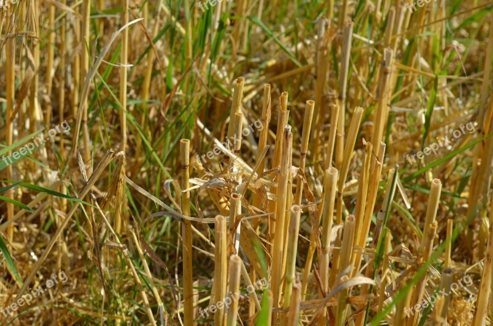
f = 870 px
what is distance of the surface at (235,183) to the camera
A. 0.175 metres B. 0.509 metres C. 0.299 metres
B
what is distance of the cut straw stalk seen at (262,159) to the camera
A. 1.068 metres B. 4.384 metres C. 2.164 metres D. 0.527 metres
D
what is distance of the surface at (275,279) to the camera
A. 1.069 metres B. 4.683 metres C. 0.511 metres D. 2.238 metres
C
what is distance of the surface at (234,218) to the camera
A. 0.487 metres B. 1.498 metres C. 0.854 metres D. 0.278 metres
A
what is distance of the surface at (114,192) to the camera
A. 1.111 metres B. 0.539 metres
B
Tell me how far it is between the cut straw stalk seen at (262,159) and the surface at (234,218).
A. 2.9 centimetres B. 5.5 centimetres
B
